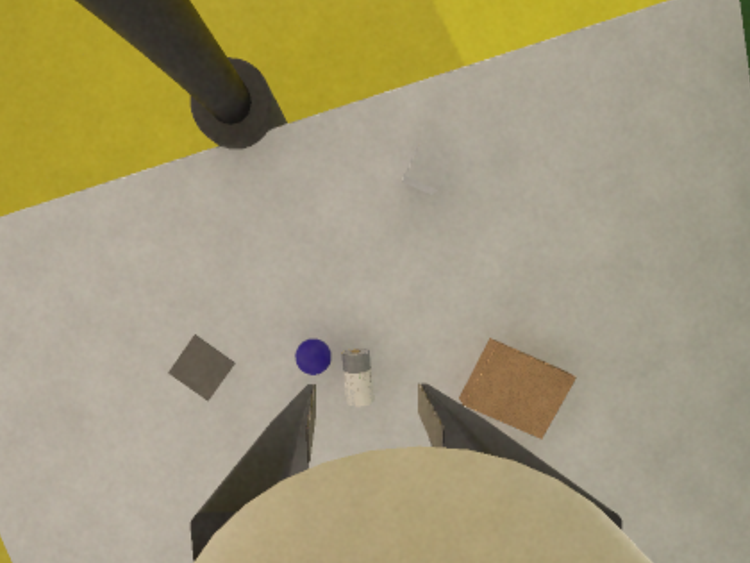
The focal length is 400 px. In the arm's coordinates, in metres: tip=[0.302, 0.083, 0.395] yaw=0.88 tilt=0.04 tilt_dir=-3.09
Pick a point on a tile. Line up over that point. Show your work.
Tile: pixel (200, 367)
Where the gripper would land: (356, 297)
Error right in the image ≈ -0.194 m
Error up in the image ≈ -0.085 m
Image right, in the arm's axes = (cos(yaw), sin(yaw)) = (cos(0.88), sin(0.88)) = (0.637, 0.771)
Image up, in the arm's axes = (-sin(yaw), cos(yaw)) = (-0.771, 0.637)
Move = error right * image right + error up * image up = -0.194 * (0.637, 0.771) + (-0.085) * (-0.771, 0.637) = (-0.058, -0.204) m
New position = tip + move = (0.302, 0.083) + (-0.058, -0.204) = (0.244, -0.121) m
Length of the move = sqrt((-0.058)^2 + (-0.204)^2) = 0.212 m
Lined up before moving (within 0.02 m)? 0.212 >= 0.02, so no
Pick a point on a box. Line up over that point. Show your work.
Box: pixel (516, 388)
Where the gripper would land: (356, 297)
Error right in the image ≈ 0.182 m
Error up in the image ≈ -0.105 m
Image right, in the arm's axes = (cos(yaw), sin(yaw)) = (cos(0.88), sin(0.88)) = (0.637, 0.771)
Image up, in the arm's axes = (-sin(yaw), cos(yaw)) = (-0.771, 0.637)
Move = error right * image right + error up * image up = 0.182 * (0.637, 0.771) + (-0.105) * (-0.771, 0.637) = (0.197, 0.073) m
New position = tip + move = (0.302, 0.083) + (0.197, 0.073) = (0.499, 0.156) m
Length of the move = sqrt(0.197^2 + 0.073^2) = 0.210 m
Lined up before moving (within 0.02 m)? 0.210 >= 0.02, so no
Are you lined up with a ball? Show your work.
Ball: pixel (313, 356)
Where the gripper would land: (356, 297)
Error right in the image ≈ -0.049 m
Error up in the image ≈ -0.061 m
Image right, in the arm's axes = (cos(yaw), sin(yaw)) = (cos(0.88), sin(0.88)) = (0.637, 0.771)
Image up, in the arm's axes = (-sin(yaw), cos(yaw)) = (-0.771, 0.637)
Move = error right * image right + error up * image up = -0.049 * (0.637, 0.771) + (-0.061) * (-0.771, 0.637) = (0.016, -0.077) m
New position = tip + move = (0.302, 0.083) + (0.016, -0.077) = (0.318, 0.006) m
Length of the move = sqrt(0.016^2 + (-0.077)^2) = 0.079 m
Lined up (within 0.02 m)? 0.079 >= 0.02, so no
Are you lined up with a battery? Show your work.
Battery: pixel (358, 376)
Where the gripper would land: (356, 297)
Error right in the image ≈ 0.000 m
Error up in the image ≈ -0.087 m
Image right, in the arm's axes = (cos(yaw), sin(yaw)) = (cos(0.88), sin(0.88)) = (0.637, 0.771)
Image up, in the arm's axes = (-sin(yaw), cos(yaw)) = (-0.771, 0.637)
Move = error right * image right + error up * image up = 0.000 * (0.637, 0.771) + (-0.087) * (-0.771, 0.637) = (0.067, -0.055) m
New position = tip + move = (0.302, 0.083) + (0.067, -0.055) = (0.369, 0.028) m
Length of the move = sqrt(0.067^2 + (-0.055)^2) = 0.087 m
Lined up (within 0.02 m)? 0.087 >= 0.02, so no
